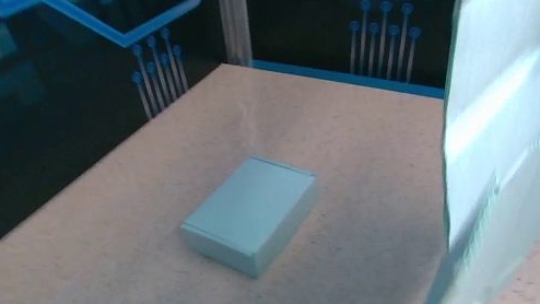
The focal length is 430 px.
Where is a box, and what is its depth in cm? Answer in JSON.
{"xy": [246, 223], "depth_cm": 49.3}
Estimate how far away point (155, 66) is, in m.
0.744
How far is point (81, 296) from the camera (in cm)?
48.7
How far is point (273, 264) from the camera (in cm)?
49.9
